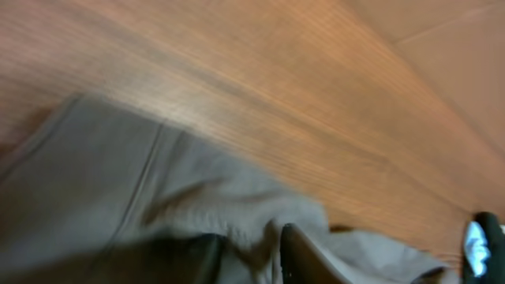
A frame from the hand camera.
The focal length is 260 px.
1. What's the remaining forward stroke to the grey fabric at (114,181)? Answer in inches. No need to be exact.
2 inches
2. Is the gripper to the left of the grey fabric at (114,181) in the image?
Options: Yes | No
No
